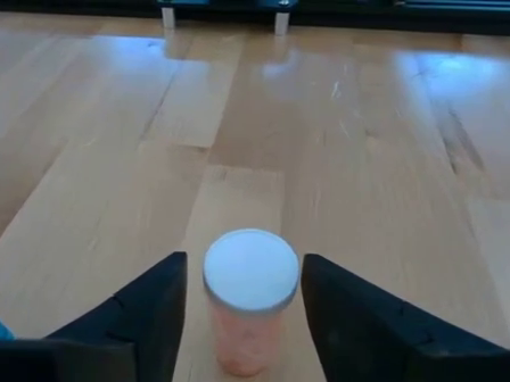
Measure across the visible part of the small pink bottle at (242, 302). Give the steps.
True span ≈ 2.1 cm
Edges: (211, 302), (288, 302)
Span in pixels = 288 − 211 = 77 px
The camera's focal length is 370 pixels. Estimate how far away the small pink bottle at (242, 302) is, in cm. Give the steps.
Distance = focal length × true span / span in pixels = 370 × 2.1 / 77 = 10.1 cm
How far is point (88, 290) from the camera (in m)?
0.17
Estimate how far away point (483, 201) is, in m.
0.19
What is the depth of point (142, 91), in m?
0.28
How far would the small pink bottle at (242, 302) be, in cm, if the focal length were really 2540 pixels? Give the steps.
Distance = focal length × true span / span in pixels = 2540 × 2.1 / 77 = 69.3 cm
